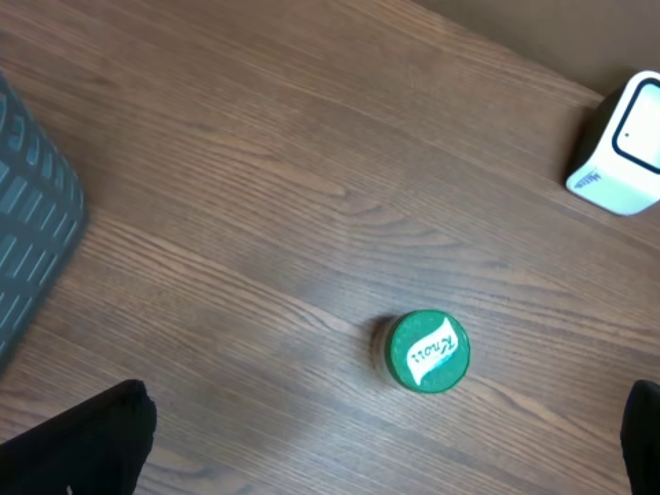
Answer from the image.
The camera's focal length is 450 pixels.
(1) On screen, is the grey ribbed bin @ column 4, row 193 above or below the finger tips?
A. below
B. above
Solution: B. above
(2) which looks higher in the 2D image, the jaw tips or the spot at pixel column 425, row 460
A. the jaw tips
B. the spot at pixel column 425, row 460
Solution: A. the jaw tips
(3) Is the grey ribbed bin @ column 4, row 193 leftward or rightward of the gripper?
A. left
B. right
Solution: A. left
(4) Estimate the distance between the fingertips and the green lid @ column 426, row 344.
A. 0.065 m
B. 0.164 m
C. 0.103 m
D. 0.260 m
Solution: D. 0.260 m
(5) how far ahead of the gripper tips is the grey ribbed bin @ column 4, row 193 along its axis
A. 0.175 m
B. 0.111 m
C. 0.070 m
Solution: A. 0.175 m
